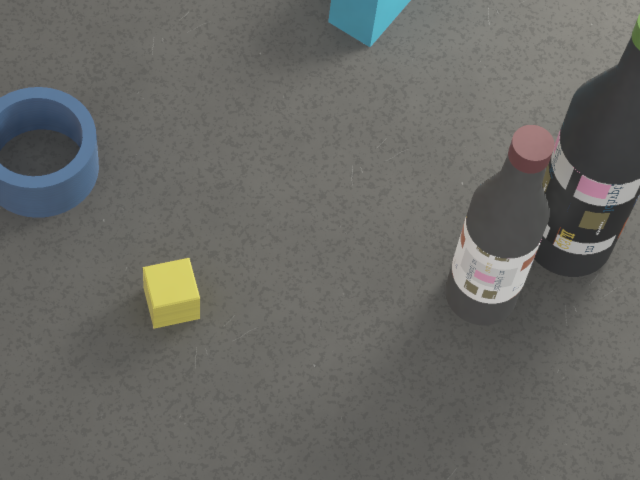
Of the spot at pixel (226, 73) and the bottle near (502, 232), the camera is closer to the bottle near (502, 232).
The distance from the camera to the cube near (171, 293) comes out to 4.2 feet.
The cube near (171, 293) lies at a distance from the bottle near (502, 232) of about 0.9 feet.
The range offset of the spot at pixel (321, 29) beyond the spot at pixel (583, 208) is 0.7 feet.
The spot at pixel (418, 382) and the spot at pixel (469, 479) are 0.3 feet apart.
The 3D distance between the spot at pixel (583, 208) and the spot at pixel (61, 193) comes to 1.4 feet.
